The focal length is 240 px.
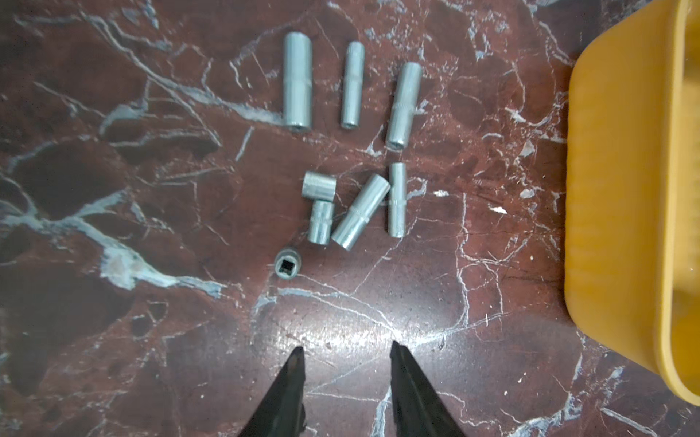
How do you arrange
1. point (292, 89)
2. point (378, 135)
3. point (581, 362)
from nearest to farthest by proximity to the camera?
point (292, 89) < point (378, 135) < point (581, 362)

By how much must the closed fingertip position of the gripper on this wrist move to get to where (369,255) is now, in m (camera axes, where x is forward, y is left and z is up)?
(0.072, -0.014, 0.026)

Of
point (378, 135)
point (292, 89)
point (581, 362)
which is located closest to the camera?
point (292, 89)

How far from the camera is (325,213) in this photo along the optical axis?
0.486 ft

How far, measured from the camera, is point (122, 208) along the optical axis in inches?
5.45

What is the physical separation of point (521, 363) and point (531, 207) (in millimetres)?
118

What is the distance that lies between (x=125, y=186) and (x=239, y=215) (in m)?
0.062

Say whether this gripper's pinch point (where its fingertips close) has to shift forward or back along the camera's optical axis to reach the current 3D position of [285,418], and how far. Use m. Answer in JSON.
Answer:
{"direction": "back", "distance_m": 0.032}

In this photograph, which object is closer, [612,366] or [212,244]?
[212,244]

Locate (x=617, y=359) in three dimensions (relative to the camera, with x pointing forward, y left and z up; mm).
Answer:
(216, -238, -118)

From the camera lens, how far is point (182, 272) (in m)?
0.146

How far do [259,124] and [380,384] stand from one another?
0.183 meters

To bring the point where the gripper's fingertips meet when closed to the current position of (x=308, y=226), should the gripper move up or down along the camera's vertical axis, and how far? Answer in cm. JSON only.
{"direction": "up", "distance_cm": 4.5}

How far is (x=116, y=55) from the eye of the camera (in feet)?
0.440

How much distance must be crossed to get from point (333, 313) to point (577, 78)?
0.236 metres

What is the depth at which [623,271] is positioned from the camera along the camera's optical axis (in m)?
0.150

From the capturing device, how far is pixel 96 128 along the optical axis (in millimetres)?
134

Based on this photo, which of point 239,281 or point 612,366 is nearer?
point 239,281

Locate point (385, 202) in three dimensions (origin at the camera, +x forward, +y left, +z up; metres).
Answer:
(0.168, -0.025, 0.010)

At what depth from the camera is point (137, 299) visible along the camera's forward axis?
0.142 m

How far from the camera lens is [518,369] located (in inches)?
7.72

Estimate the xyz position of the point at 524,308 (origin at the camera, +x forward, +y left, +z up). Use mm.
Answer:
(194, -139, -68)

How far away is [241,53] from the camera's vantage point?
14.6 centimetres

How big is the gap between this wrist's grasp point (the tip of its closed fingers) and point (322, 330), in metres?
0.073

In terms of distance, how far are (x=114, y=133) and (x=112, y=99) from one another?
0.017 meters

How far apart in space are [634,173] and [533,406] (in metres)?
0.181

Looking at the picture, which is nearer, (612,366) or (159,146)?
(159,146)
